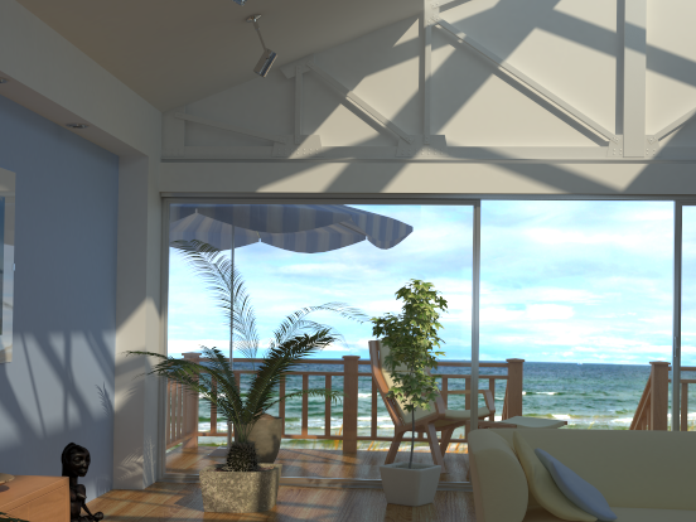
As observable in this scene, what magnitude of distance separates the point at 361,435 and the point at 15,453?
8.93 ft

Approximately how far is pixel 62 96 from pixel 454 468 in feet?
12.0

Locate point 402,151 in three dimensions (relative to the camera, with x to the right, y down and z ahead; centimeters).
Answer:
(37, -74, 762)

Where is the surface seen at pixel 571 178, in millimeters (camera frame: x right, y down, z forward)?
(1483, -546, 7483)

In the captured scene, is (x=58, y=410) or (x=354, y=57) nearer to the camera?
(x=58, y=410)

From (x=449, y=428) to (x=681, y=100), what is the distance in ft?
8.81

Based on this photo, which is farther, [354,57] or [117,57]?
[354,57]

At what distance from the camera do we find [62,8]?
17.3ft

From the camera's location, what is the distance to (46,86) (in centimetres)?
540

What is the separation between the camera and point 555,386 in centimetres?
1400

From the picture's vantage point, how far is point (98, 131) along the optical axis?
6418 mm

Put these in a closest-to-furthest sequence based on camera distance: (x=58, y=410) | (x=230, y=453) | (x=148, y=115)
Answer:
(x=58, y=410) → (x=230, y=453) → (x=148, y=115)

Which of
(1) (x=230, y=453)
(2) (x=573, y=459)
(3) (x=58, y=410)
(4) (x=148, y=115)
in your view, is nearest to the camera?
(2) (x=573, y=459)

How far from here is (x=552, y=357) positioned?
46.0 feet

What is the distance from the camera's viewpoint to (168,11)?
5.87 metres

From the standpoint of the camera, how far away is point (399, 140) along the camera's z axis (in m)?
7.68

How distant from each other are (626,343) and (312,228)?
7310 mm

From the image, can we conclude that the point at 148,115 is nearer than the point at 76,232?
No

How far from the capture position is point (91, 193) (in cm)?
680

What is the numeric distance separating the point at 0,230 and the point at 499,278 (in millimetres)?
9489

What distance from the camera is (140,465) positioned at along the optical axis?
7.29m

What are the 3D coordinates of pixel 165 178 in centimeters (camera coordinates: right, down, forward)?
(-125, -57, 768)

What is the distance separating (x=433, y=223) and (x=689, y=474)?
121 inches
